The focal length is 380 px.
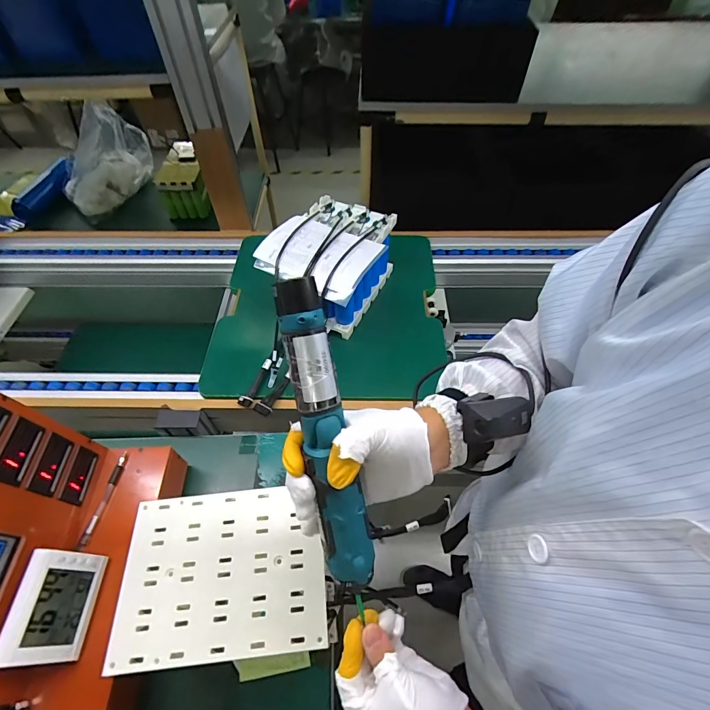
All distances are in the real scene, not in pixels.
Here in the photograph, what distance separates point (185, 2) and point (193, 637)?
92.1cm

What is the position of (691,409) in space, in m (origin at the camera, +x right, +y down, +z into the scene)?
(0.175, 0.028, 0.197)

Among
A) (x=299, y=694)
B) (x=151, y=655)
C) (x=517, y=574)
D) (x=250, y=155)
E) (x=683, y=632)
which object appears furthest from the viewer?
(x=250, y=155)

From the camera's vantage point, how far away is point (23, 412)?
0.480 meters

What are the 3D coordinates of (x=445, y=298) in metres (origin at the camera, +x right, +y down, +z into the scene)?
(0.261, -0.163, 1.087)

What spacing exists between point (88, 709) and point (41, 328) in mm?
1222

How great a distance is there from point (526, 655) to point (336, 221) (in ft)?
2.388

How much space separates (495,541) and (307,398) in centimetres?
22.8

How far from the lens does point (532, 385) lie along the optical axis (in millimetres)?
368

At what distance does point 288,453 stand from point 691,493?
25.5cm

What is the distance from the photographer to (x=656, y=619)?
207mm

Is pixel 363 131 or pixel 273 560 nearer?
pixel 273 560

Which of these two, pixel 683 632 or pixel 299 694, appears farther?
pixel 299 694

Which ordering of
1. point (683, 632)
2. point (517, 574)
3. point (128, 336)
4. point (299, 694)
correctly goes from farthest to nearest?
1. point (128, 336)
2. point (299, 694)
3. point (517, 574)
4. point (683, 632)

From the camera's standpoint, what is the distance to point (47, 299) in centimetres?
123.2

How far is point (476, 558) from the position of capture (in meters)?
0.395

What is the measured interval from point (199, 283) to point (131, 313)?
442 mm

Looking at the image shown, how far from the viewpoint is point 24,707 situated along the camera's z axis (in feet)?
1.398

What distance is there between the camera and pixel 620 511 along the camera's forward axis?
0.226 metres

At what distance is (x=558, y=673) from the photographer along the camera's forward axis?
0.887ft

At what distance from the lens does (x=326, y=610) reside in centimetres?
42.3

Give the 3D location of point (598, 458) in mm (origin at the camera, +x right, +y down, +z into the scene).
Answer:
(155, 66, 240)

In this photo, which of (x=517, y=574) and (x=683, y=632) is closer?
(x=683, y=632)
